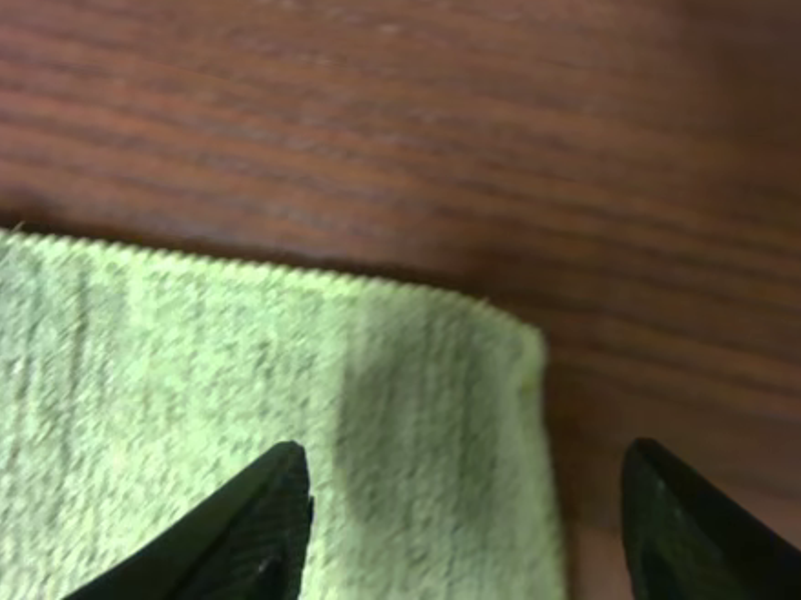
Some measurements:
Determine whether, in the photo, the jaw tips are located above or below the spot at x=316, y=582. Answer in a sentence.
The jaw tips appear above the spot at x=316, y=582 in the photo.
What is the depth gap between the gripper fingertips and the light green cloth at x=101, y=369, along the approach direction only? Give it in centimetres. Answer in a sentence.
The axial distance from the jaws to the light green cloth at x=101, y=369 is 2.3 centimetres.
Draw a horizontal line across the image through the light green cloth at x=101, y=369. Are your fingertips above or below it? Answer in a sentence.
In the image, the fingertips are below the light green cloth at x=101, y=369.
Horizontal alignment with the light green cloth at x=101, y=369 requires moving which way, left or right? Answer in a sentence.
In this image, the light green cloth at x=101, y=369 sits on the gripper's left.
